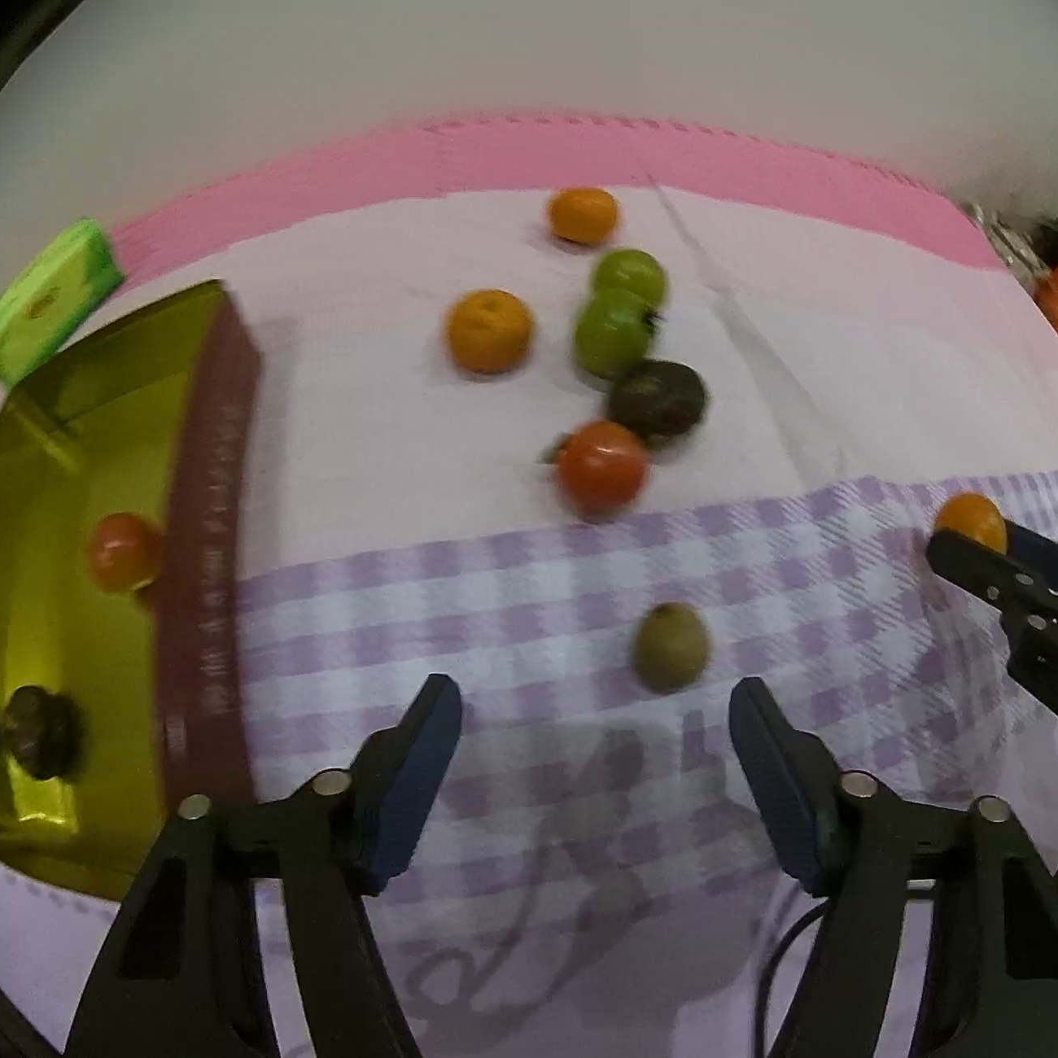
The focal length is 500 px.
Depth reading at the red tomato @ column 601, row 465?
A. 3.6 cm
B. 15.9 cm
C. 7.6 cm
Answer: B
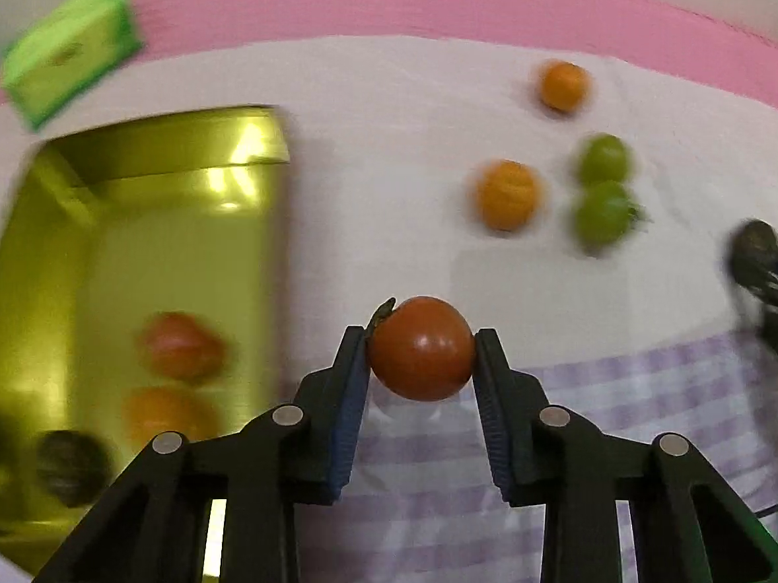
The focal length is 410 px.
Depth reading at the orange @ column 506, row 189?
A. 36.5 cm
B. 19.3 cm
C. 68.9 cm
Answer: B
